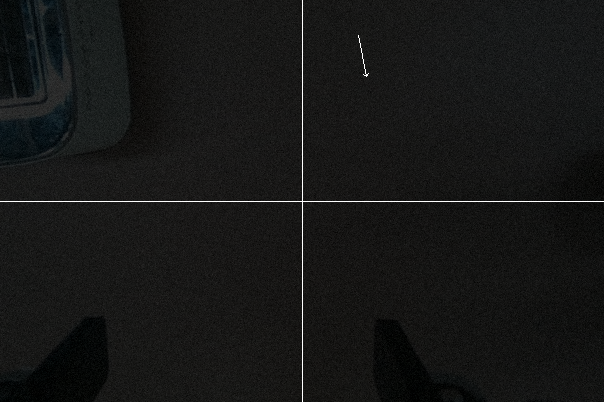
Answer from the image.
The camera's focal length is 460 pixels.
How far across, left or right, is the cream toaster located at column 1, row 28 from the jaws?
Left: 0.236 m

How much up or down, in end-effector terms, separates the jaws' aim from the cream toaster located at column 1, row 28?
Up: 0.174 m

